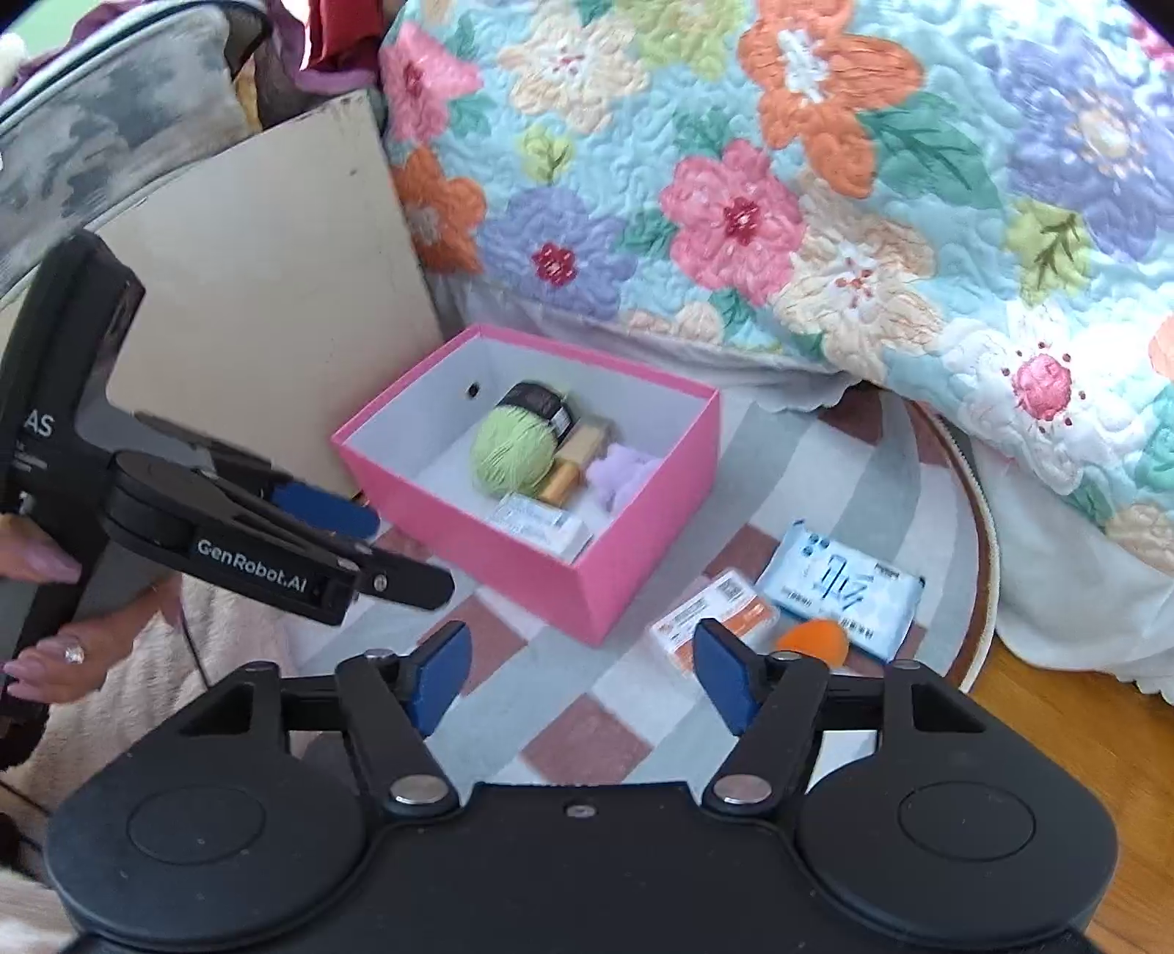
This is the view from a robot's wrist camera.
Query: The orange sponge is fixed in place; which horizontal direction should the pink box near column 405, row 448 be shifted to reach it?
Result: right
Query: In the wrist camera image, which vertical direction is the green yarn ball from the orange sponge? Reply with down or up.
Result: up
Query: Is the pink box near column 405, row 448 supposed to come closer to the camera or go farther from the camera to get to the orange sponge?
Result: closer
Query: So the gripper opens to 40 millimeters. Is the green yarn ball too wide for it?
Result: yes
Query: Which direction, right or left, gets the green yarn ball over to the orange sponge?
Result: right
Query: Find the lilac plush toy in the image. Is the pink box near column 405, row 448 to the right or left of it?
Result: left
